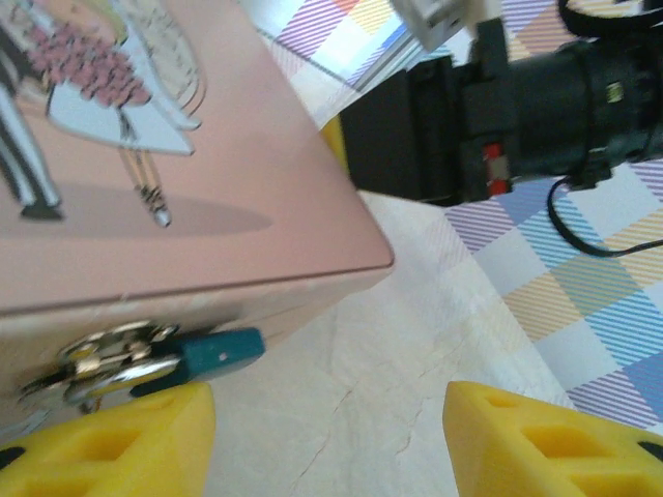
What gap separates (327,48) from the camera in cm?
66.6

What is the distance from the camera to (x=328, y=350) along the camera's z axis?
246mm

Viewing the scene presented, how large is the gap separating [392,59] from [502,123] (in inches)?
26.92

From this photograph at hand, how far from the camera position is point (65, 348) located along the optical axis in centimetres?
6.9

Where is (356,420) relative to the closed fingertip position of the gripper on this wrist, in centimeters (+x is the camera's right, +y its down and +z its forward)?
(1.7, 6.1, 13.4)

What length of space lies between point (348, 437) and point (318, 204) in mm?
136

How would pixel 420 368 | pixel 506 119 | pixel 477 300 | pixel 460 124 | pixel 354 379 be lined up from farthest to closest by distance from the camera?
pixel 477 300
pixel 420 368
pixel 354 379
pixel 460 124
pixel 506 119

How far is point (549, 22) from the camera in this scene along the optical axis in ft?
2.107

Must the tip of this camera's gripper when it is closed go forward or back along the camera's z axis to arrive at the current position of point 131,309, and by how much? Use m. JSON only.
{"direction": "back", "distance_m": 0.021}

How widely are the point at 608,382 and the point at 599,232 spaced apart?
0.231 meters

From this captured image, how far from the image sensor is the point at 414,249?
0.471 m

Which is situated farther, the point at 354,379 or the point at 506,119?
the point at 354,379

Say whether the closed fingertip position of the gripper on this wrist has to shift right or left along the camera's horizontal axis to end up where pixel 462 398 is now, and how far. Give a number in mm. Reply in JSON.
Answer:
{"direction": "right", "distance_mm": 27}

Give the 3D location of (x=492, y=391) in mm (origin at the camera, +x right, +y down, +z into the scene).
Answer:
(34, 29, 83)

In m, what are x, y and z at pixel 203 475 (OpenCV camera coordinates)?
(-0.026, 0.049, 0.087)

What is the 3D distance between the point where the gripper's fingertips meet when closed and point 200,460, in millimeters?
30

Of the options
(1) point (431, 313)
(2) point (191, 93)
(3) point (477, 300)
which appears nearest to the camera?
(2) point (191, 93)

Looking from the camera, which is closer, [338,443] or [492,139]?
[492,139]

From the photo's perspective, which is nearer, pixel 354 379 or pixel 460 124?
pixel 460 124

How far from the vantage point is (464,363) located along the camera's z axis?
1.256 feet

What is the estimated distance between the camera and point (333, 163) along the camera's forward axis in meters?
0.178

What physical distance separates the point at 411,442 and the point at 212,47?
242 mm

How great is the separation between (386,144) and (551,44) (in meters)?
0.634

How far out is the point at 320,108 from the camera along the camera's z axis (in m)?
0.518

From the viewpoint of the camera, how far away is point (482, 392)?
82 mm

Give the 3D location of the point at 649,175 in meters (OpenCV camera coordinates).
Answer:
(0.470, -0.108, 0.585)

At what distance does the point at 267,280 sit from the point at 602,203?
26.72 inches
